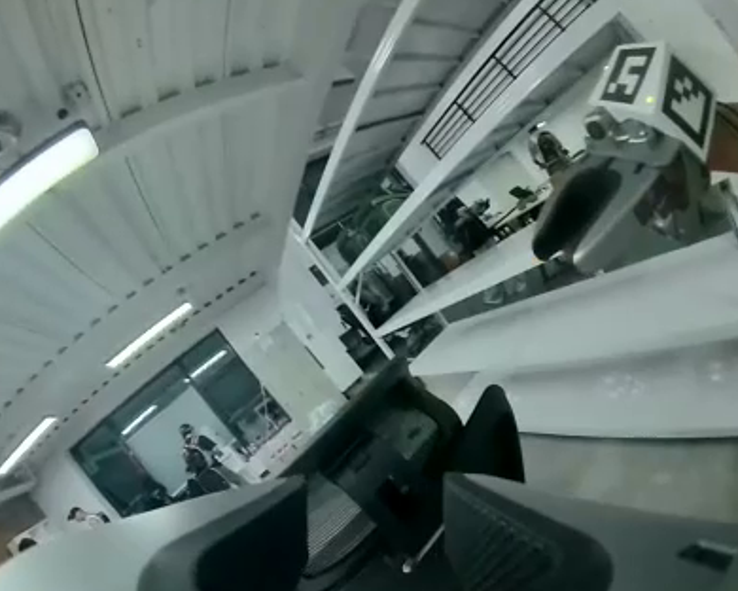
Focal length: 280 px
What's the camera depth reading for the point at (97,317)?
Approx. 2.2 metres

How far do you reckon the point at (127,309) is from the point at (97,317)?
Approx. 0.3 metres

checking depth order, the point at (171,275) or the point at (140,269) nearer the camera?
The point at (140,269)

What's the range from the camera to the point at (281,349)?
Approx. 4.3 metres

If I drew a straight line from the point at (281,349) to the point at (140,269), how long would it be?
Approx. 2.4 metres

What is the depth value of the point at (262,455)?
Approx. 4.1 metres

